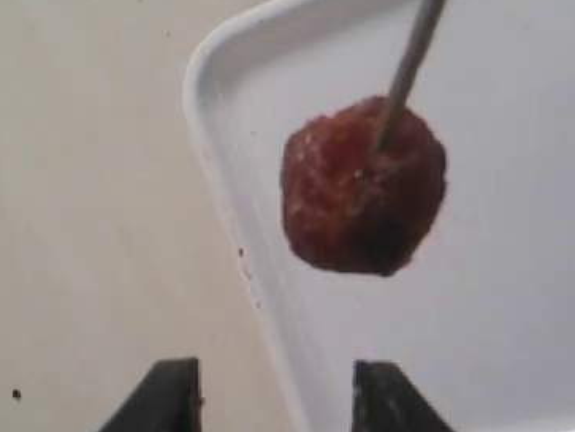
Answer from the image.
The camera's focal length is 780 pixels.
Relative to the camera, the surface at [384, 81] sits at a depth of 11 in.
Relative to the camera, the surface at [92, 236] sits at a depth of 13 in.
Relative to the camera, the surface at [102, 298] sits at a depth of 13 in.
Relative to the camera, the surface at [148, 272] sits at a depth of 13 in.
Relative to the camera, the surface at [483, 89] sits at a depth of 11 in.
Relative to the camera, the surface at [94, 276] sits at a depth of 13 in.
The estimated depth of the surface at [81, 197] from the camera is 13 in.
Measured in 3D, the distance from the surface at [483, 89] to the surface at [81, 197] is 7 in.
